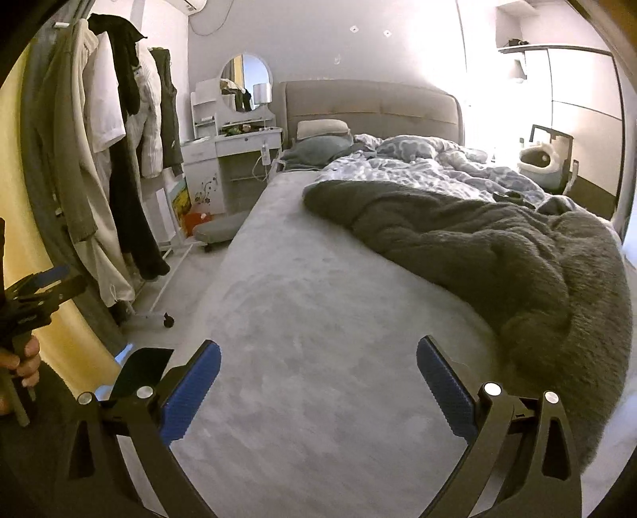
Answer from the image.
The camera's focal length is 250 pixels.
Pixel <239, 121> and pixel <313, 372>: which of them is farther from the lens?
pixel <239, 121>
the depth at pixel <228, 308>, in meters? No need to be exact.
0.35
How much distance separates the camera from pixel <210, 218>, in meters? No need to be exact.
1.72
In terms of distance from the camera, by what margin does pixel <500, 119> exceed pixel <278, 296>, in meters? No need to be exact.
1.09
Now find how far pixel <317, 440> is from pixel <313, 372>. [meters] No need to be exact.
0.08
